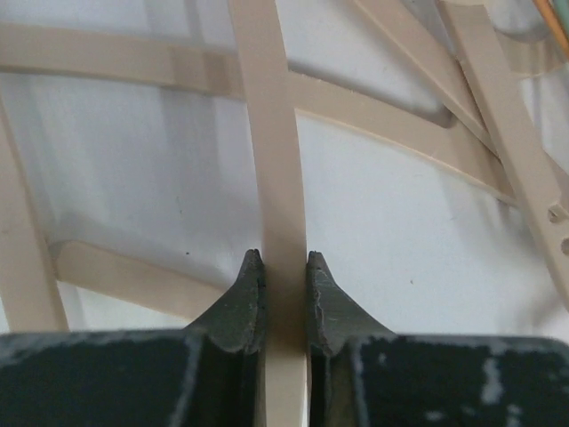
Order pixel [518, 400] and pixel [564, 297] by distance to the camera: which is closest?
Pixel [518, 400].
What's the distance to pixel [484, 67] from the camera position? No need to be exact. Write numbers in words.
One hundred forty-eight millimetres.
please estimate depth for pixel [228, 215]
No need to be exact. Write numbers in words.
One hundred fifty-seven millimetres.
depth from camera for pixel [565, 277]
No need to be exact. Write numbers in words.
One hundred fifty-two millimetres.
